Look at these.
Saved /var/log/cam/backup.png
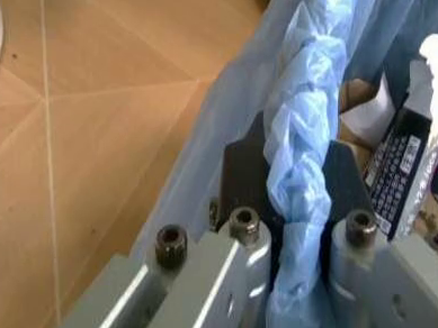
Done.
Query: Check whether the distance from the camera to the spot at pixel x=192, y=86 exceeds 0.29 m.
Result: Yes.
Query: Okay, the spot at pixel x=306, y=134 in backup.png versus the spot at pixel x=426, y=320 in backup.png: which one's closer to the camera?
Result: Closer: the spot at pixel x=426, y=320 in backup.png
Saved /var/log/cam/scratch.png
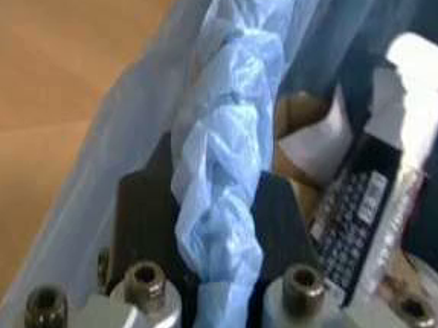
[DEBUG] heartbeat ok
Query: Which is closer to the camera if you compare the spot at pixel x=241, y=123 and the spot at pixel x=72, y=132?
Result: The spot at pixel x=241, y=123 is nearer.
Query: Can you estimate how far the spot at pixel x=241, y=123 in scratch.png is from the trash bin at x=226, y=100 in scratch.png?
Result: Straight line: 0.005 m.
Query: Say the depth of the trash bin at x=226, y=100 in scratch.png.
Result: Around 0.108 m.
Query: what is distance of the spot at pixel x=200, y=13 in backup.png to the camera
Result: It's about 0.609 m away.
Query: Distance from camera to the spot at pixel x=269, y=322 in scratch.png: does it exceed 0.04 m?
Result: Yes.
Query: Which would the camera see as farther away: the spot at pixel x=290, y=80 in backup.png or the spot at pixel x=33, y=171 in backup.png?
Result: That would be the spot at pixel x=33, y=171 in backup.png.
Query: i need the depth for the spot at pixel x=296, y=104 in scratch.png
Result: The camera is 0.213 m from the spot at pixel x=296, y=104 in scratch.png.
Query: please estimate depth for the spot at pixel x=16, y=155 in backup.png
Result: It's about 0.455 m away.
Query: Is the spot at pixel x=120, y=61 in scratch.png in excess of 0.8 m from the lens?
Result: No.
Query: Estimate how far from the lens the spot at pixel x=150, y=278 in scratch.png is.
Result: The spot at pixel x=150, y=278 in scratch.png sits about 0.097 m away.
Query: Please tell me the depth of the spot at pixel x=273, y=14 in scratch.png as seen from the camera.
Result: The depth is 0.121 m.
